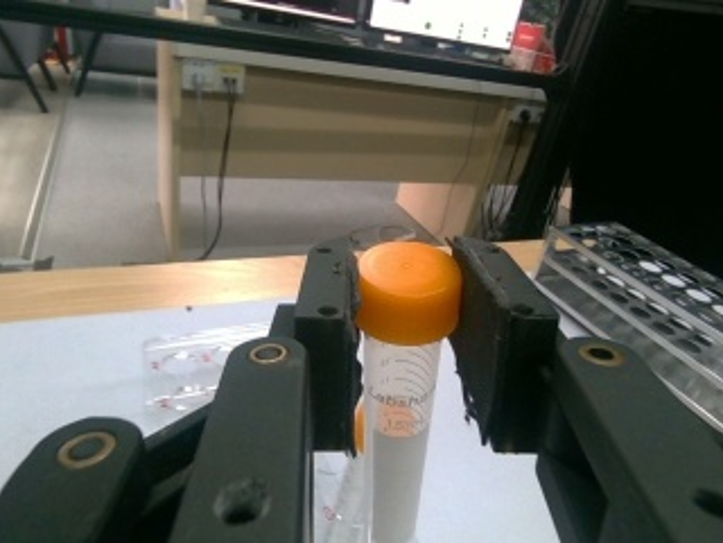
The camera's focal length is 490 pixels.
Estimate depth: the spot at (425,136). Give it in meters.
Answer:
1.72 m
At what distance from the camera does the spot at (30,209) appear? Give it in meters.
Answer:
1.82 m
Camera distance of the spot at (276,111)? Give it in meters.
Answer:
1.50 m
quick check: the spot at (674,240) or the spot at (272,141) closer to cam?
Answer:
the spot at (674,240)
